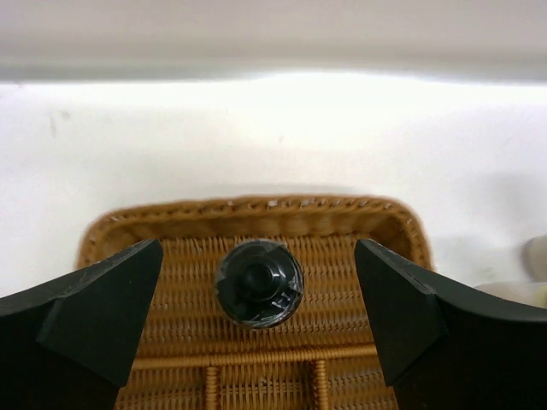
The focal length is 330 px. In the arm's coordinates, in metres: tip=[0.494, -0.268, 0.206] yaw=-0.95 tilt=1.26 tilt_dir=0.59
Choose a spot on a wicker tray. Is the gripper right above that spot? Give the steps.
Wicker tray: at (197, 362)
Spot straight below the gripper: (250, 272)
Offset right in the image ≈ -0.035 m
Offset up in the image ≈ -0.055 m
Image right, in the arm's axes = (cos(yaw), sin(yaw)) = (cos(-0.95), sin(-0.95)) = (0.582, -0.813)
Image up, in the arm's axes = (-sin(yaw), cos(yaw)) = (0.813, 0.582)
Move = offset right × image right + offset up × image up = -0.035 × (0.582, -0.813) + (-0.055) × (0.813, 0.582) = (-0.065, -0.004) m
Target = tip + move = (0.494, -0.268) + (-0.065, -0.004) = (0.429, -0.272) m
Distance to move = √((-0.065)² + (-0.004)²) = 0.065 m
Lined up (within 0.02 m)? 0.065 ≥ 0.02, so no
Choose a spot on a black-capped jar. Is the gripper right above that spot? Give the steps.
Black-capped jar: at (259, 275)
Spot straight below the gripper: (250, 272)
Offset right in the image ≈ 0.006 m
Offset up in the image ≈ -0.002 m
Image right, in the arm's axes = (cos(yaw), sin(yaw)) = (cos(-0.95), sin(-0.95)) = (0.582, -0.813)
Image up, in the arm's axes = (-sin(yaw), cos(yaw)) = (0.813, 0.582)
Move = offset right × image right + offset up × image up = 0.006 × (0.582, -0.813) + (-0.002) × (0.813, 0.582) = (0.002, -0.006) m
Target = tip + move = (0.494, -0.268) + (0.002, -0.006) = (0.496, -0.274) m
Distance to move = √(0.002² + (-0.006)²) = 0.006 m
Lined up (within 0.02 m)? 0.006 < 0.02, so yes
